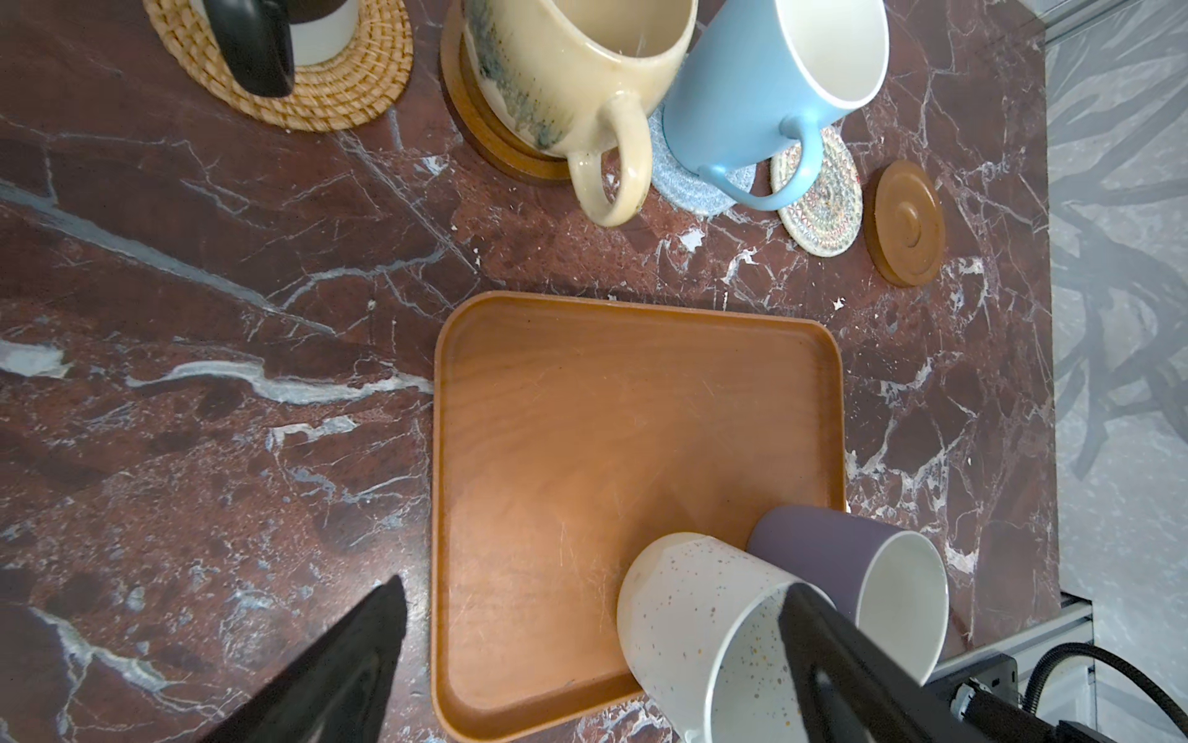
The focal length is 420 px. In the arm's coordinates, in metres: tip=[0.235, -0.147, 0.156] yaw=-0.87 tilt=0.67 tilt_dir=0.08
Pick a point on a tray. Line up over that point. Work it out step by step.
Tray: pixel (624, 424)
Going straight down, the gripper lands at: (474, 489)
Gap right in the picture ≈ 0.093 m
Gap up in the picture ≈ 0.031 m
Picture right, in the arm's axes = (cos(yaw), sin(yaw)) = (cos(-0.87), sin(-0.87)) = (0.645, -0.764)
Picture up, in the arm's axes = (-sin(yaw), cos(yaw)) = (0.764, 0.645)
Move = gap right × picture right + gap up × picture up = 0.093 × (0.645, -0.764) + 0.031 × (0.764, 0.645) = (0.084, -0.051) m
New position = tip + move = (0.235, -0.147) + (0.084, -0.051) = (0.319, -0.198) m
Distance to move = √(0.084² + (-0.051)²) = 0.098 m
Lined up already (within 0.02 m)? 0.098 ≥ 0.02, so no
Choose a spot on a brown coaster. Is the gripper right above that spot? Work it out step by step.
Brown coaster: pixel (517, 161)
Going straight down, the gripper lands at: (474, 489)
Gap right in the picture ≈ 0.020 m
Gap up in the picture ≈ 0.171 m
Picture right, in the arm's axes = (cos(yaw), sin(yaw)) = (cos(-0.87), sin(-0.87)) = (0.645, -0.764)
Picture up, in the arm's axes = (-sin(yaw), cos(yaw)) = (0.764, 0.645)
Move = gap right × picture right + gap up × picture up = 0.020 × (0.645, -0.764) + 0.171 × (0.764, 0.645) = (0.144, 0.095) m
New position = tip + move = (0.235, -0.147) + (0.144, 0.095) = (0.379, -0.052) m
Distance to move = √(0.144² + 0.095²) = 0.173 m
Lined up (within 0.02 m)? 0.173 ≥ 0.02, so no
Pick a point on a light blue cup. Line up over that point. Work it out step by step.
Light blue cup: pixel (786, 65)
Going straight down, the gripper lands at: (474, 489)
Gap right in the picture ≈ 0.119 m
Gap up in the picture ≈ 0.187 m
Picture right, in the arm's axes = (cos(yaw), sin(yaw)) = (cos(-0.87), sin(-0.87)) = (0.645, -0.764)
Picture up, in the arm's axes = (-sin(yaw), cos(yaw)) = (0.764, 0.645)
Move = gap right × picture right + gap up × picture up = 0.119 × (0.645, -0.764) + 0.187 × (0.764, 0.645) = (0.220, 0.030) m
New position = tip + move = (0.235, -0.147) + (0.220, 0.030) = (0.455, -0.117) m
Distance to move = √(0.220² + 0.030²) = 0.222 m
Lined up already (within 0.02 m)? 0.222 ≥ 0.02, so no
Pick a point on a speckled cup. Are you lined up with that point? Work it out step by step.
Speckled cup: pixel (703, 594)
Going straight down, the gripper lands at: (474, 489)
Gap right in the picture ≈ 0.094 m
Gap up in the picture ≈ -0.042 m
Picture right, in the arm's axes = (cos(yaw), sin(yaw)) = (cos(-0.87), sin(-0.87)) = (0.645, -0.764)
Picture up, in the arm's axes = (-sin(yaw), cos(yaw)) = (0.764, 0.645)
Move = gap right × picture right + gap up × picture up = 0.094 × (0.645, -0.764) + (-0.042) × (0.764, 0.645) = (0.029, -0.099) m
New position = tip + move = (0.235, -0.147) + (0.029, -0.099) = (0.264, -0.246) m
Distance to move = √(0.029² + (-0.099)²) = 0.103 m
Lined up (within 0.02 m)? 0.103 ≥ 0.02, so no
